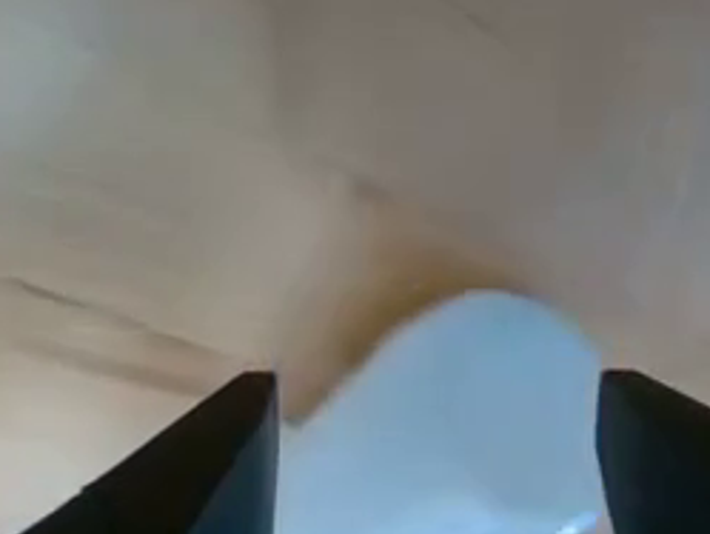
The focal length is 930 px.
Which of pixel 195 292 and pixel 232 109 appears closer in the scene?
pixel 232 109

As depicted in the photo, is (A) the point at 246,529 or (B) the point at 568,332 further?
(B) the point at 568,332

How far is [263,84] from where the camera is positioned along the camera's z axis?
10.1 centimetres

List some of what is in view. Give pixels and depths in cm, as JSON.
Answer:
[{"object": "whitish medicine bottle", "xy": [443, 441], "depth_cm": 13.3}]

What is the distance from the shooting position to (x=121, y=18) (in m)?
0.10

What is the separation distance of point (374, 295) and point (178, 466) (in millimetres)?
60

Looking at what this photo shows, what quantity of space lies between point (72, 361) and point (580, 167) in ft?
0.29

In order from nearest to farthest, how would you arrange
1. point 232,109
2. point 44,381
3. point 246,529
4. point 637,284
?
point 246,529, point 232,109, point 637,284, point 44,381

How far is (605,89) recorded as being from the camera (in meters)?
0.10

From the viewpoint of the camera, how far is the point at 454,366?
0.440 ft

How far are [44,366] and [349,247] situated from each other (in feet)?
0.20

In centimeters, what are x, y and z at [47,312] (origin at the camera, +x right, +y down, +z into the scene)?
(-4.6, 0.7, 14.0)

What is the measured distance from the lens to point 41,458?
7.22 inches

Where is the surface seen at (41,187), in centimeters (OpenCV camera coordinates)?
(-3.9, -1.0, 11.6)

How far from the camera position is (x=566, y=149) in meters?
0.11

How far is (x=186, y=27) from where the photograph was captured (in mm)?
95

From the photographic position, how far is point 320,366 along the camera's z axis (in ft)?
0.49

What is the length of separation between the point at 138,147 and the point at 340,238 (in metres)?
0.03
